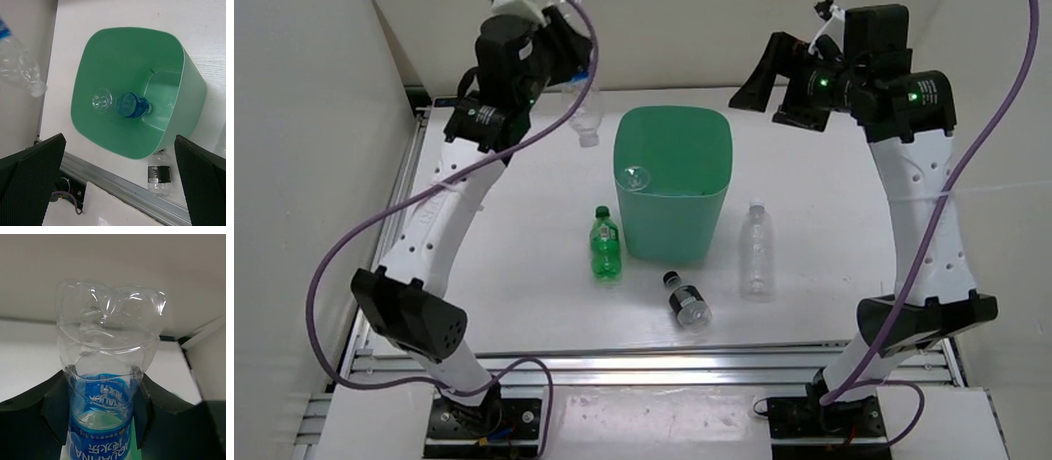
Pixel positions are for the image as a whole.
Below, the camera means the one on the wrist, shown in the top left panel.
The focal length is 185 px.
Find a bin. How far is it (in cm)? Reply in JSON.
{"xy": [118, 52], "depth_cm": 39.0}
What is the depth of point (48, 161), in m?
0.117
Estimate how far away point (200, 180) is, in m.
0.096
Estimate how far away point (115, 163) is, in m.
0.629
